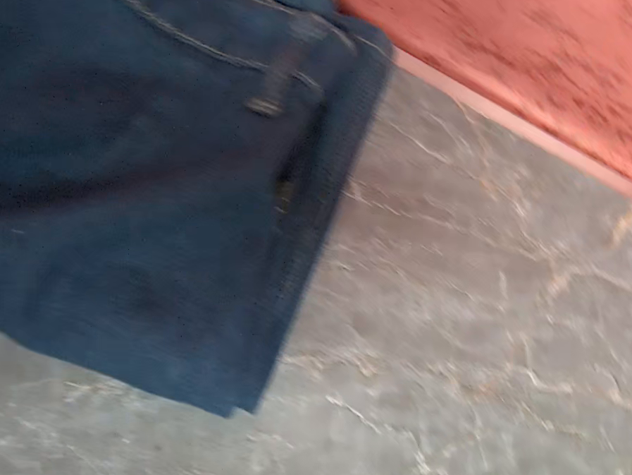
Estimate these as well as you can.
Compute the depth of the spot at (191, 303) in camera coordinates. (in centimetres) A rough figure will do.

Depth: 21 cm.

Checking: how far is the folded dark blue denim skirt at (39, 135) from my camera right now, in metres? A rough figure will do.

Looks like 0.22 m.

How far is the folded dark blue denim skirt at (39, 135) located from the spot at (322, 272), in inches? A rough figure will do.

Around 5 in.

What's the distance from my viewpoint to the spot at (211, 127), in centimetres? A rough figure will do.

It's roughly 23 cm from the lens.

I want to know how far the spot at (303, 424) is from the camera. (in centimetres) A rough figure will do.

23 cm.

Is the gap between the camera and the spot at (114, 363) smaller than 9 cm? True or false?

false

